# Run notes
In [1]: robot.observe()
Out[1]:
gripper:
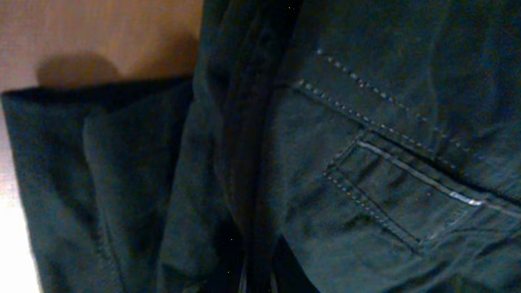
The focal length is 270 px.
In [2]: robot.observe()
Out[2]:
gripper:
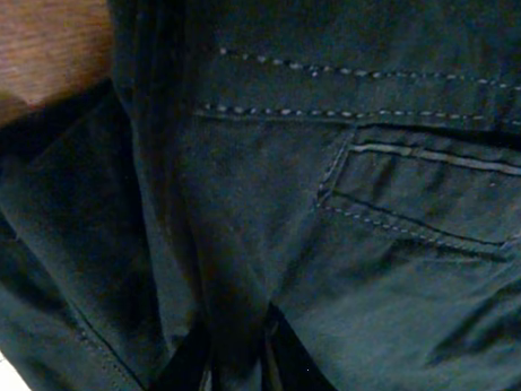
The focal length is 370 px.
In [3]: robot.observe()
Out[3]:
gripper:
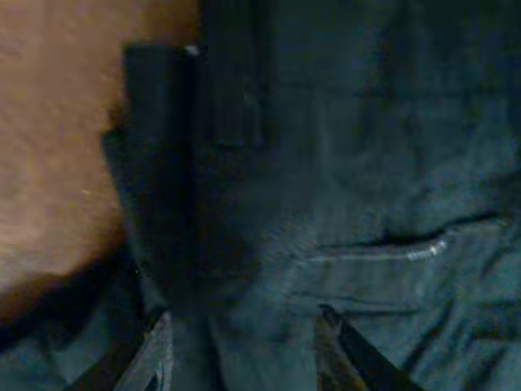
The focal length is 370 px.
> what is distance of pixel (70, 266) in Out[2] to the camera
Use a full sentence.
Pixel (70, 266) in Out[2] appears at a camera distance of 10 cm.
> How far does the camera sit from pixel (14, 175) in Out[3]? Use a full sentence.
The range from the camera to pixel (14, 175) in Out[3] is 11 cm.
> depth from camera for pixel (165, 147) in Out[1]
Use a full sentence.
Looking through the camera, pixel (165, 147) in Out[1] is about 12 cm away.
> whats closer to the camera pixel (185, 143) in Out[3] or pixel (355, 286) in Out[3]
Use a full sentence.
For pixel (185, 143) in Out[3] versus pixel (355, 286) in Out[3], closer to the camera is pixel (185, 143) in Out[3].
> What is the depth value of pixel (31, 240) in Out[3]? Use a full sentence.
Measured from the camera, pixel (31, 240) in Out[3] is 11 cm away.
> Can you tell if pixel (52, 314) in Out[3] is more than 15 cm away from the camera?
no
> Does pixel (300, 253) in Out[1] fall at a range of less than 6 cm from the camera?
no
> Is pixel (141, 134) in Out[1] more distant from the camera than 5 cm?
yes
